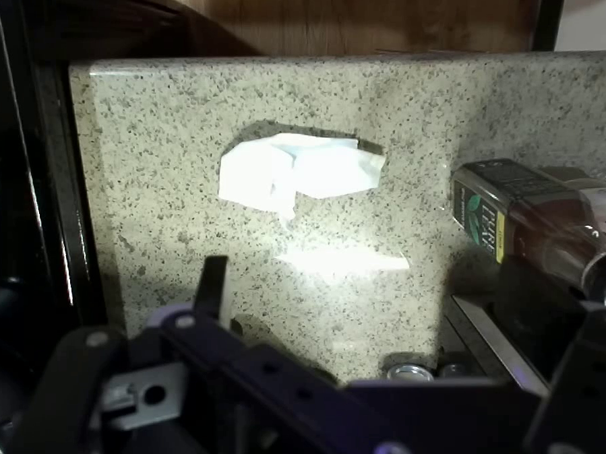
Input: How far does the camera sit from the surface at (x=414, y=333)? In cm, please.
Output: Approximately 54.5 cm.
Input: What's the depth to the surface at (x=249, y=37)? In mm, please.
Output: It's roughly 1238 mm from the lens.
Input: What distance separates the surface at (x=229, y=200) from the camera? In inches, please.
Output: About 19.0 in.
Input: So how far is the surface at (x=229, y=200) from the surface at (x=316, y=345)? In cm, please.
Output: Estimated: 19.0 cm.
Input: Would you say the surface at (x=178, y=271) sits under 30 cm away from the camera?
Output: no
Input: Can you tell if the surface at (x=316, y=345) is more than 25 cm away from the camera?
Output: yes
